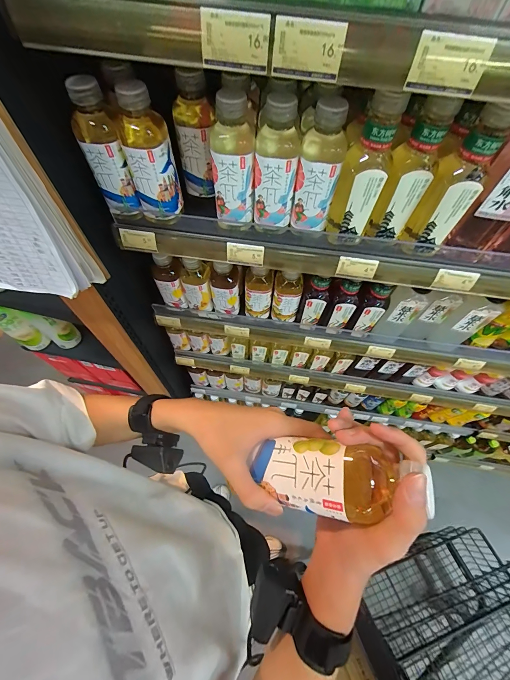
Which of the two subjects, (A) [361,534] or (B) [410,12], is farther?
(B) [410,12]

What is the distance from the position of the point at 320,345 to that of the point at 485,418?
0.81 meters

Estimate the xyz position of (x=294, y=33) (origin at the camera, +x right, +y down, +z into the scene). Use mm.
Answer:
(37, -288, 267)

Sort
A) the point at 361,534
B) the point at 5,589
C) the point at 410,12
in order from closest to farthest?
1. the point at 5,589
2. the point at 361,534
3. the point at 410,12

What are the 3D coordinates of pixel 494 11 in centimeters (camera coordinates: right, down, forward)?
(20.7, -28.3, 24.5)

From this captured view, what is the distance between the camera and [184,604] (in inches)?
11.22

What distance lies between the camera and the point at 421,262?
482 mm

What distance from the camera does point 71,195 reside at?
0.50 meters

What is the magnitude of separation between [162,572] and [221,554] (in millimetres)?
172

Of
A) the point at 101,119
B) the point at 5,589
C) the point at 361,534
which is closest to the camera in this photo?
the point at 5,589

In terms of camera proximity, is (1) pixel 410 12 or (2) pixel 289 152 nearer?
(1) pixel 410 12

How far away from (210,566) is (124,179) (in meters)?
0.58

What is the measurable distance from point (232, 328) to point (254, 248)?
0.932 ft

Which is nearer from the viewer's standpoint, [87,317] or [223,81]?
[223,81]

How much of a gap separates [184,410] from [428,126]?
1.484 ft

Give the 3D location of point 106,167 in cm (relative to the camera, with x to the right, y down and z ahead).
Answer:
(-22.4, -25.9, 42.7)

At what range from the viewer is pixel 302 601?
0.888ft

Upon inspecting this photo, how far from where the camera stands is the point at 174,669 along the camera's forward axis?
0.703ft

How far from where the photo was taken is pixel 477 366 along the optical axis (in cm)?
71.2

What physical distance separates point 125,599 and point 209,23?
50.5cm

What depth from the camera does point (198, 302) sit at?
68.8cm

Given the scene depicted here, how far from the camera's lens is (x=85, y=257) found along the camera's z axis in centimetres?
43.5

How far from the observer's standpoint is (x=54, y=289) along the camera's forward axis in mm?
439
